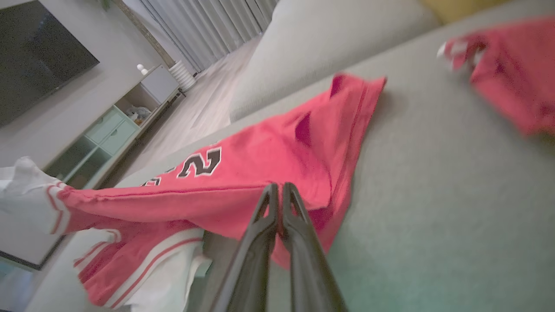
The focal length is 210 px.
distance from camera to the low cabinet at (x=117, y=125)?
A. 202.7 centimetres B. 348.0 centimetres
A. 202.7 centimetres

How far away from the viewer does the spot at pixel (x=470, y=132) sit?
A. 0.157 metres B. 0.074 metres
A. 0.157 metres

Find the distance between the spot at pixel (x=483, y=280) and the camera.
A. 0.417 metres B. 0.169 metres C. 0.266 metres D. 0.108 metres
D. 0.108 metres

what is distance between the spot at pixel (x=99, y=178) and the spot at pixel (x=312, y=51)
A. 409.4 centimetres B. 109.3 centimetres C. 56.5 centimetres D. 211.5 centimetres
D. 211.5 centimetres

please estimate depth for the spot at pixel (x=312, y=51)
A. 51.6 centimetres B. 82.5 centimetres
A. 51.6 centimetres

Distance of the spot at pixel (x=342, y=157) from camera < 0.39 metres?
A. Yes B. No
A. Yes

